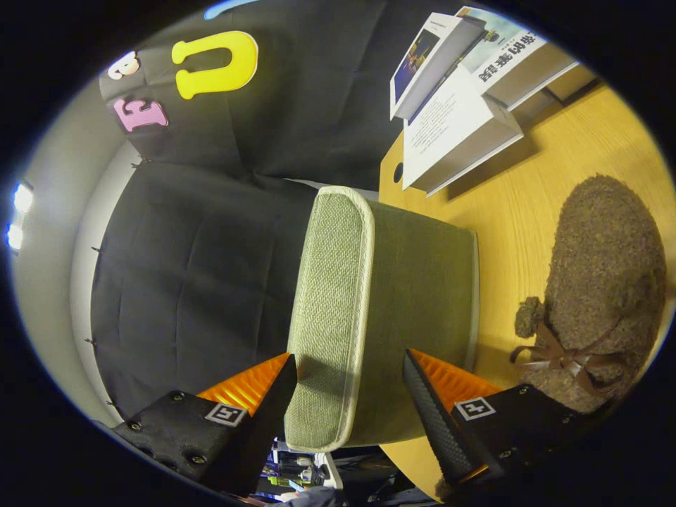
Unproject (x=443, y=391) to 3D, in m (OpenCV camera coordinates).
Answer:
(0.049, 0.074, 0.080)

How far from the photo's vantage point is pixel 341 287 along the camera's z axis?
0.493ft

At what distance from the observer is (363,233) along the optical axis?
0.516 feet

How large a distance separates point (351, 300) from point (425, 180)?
0.187 m

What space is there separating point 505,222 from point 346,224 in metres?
0.159

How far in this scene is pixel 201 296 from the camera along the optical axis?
0.871 m

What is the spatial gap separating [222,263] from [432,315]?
0.934 metres

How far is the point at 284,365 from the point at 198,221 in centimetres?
105.3

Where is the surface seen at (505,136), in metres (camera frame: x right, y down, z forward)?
(0.133, -0.112, 0.127)

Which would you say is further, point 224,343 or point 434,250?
point 224,343

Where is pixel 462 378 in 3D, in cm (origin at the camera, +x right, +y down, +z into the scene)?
(6.3, 7.3, 8.9)

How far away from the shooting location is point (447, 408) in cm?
6.6

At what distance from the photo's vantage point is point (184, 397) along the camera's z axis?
0.206 ft

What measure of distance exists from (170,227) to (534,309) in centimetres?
127.9

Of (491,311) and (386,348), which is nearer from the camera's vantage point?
(386,348)

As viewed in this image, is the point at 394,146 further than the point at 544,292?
Yes

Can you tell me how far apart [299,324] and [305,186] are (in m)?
0.936

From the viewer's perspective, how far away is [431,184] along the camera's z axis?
246 mm

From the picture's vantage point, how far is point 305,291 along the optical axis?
0.155 m

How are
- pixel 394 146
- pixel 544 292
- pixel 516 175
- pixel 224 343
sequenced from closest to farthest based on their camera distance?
pixel 544 292 → pixel 516 175 → pixel 394 146 → pixel 224 343

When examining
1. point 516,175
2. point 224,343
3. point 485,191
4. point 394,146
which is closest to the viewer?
point 516,175

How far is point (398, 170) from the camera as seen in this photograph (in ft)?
1.726

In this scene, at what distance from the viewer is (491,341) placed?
6.42 inches
